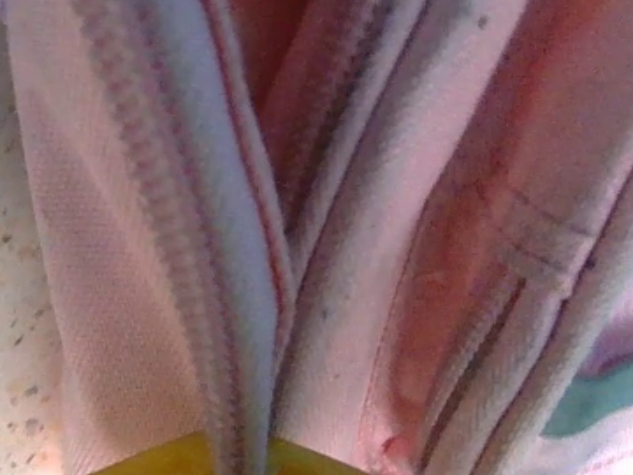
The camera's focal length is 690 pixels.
How far away does pixel x=405, y=0 sit from the point where this was shot (centimeters)? Digits only. 8.0
distance from camera to pixel x=206, y=64 (centimeters)? Digits only. 6.4
How distant is pixel x=206, y=64 from pixel x=363, y=150 (centimeters)? Digits only. 3.0
Find the real distance, not the image one, between pixel x=392, y=303 and pixel x=357, y=474. Use centimeters. Digits only. 4.2
